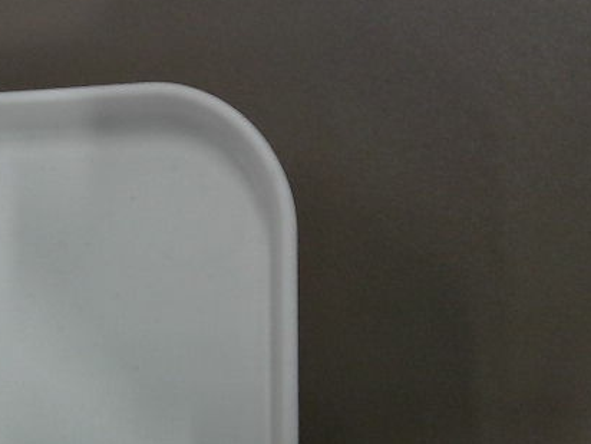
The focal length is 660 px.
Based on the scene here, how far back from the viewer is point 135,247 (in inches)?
6.95

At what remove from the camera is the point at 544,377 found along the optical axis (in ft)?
0.586

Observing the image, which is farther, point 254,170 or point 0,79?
point 0,79

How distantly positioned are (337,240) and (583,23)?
81 mm

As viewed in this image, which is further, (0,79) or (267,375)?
(0,79)

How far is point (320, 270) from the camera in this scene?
18.3cm

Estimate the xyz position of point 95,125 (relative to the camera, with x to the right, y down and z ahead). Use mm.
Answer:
(-55, -26, 178)

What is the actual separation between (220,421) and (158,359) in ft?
0.074

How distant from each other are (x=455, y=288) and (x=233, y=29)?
0.092 meters

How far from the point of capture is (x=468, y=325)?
18.0 centimetres

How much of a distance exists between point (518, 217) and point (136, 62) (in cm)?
11.2

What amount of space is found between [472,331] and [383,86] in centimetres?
6.8

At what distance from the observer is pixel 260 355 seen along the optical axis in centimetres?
17.4

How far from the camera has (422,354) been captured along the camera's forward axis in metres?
0.182

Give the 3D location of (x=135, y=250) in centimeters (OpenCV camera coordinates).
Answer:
(-4.3, 0.8, 17.6)

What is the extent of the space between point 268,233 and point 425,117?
51mm

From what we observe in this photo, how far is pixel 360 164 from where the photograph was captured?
18.0 cm

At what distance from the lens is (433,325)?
0.595 ft

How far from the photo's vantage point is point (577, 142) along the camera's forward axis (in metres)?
0.172

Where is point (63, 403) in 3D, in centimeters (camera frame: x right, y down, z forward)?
(-6.2, 4.9, 17.6)
